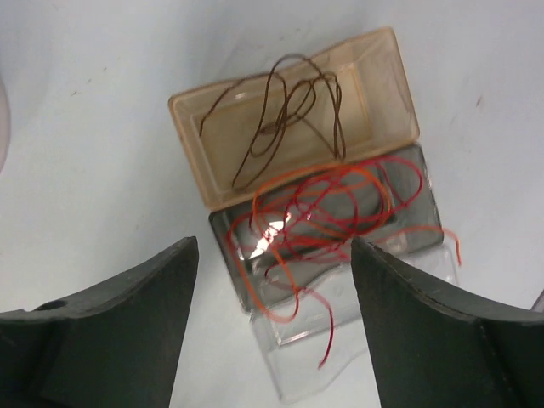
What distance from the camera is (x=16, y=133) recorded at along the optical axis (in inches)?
10.57

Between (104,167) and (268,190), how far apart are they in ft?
0.484

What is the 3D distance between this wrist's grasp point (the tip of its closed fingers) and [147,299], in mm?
67

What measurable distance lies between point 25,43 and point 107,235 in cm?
16.4

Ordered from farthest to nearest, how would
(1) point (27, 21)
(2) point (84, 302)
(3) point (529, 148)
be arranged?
(3) point (529, 148) → (1) point (27, 21) → (2) point (84, 302)

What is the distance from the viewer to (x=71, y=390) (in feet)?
0.209

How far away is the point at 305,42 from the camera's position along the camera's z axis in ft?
0.923

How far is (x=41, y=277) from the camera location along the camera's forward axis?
0.943 ft

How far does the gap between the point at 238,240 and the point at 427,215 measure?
0.145 m

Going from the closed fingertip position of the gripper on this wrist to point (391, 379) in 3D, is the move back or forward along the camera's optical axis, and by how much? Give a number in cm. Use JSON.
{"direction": "back", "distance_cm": 5.0}

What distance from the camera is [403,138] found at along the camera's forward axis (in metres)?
0.248

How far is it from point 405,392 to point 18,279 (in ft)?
1.068

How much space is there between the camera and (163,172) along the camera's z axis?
0.934 feet

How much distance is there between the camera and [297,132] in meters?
0.290

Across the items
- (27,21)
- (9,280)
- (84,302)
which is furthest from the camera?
(9,280)

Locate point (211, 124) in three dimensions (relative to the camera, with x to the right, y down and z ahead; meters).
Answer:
(-0.055, -0.069, 0.282)

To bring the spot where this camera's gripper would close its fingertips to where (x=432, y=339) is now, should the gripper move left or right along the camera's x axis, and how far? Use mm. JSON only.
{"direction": "right", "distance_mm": 36}

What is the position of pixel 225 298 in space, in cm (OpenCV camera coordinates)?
(-4.6, 8.5, 30.7)

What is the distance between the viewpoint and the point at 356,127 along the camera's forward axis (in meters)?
0.293

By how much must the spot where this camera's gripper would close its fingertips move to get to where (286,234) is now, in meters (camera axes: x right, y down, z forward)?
(0.010, 0.007, 0.132)

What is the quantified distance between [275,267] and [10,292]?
234mm

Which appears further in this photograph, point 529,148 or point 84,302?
point 529,148

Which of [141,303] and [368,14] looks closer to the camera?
[141,303]

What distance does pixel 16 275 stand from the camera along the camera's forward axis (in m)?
0.285

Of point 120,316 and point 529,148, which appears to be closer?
point 120,316

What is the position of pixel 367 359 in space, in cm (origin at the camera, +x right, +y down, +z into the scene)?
(9.2, 15.3, 33.0)

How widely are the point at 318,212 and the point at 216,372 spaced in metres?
0.182
